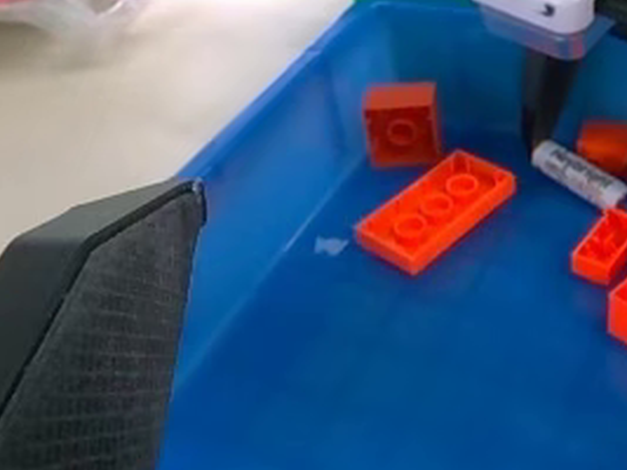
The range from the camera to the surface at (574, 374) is 0.29 m.
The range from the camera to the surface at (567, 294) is 0.31 m.
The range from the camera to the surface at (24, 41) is 0.56 m.
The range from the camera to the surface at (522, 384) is 0.29 m.
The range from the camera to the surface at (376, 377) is 0.30 m.
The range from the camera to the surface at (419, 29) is 0.38 m.
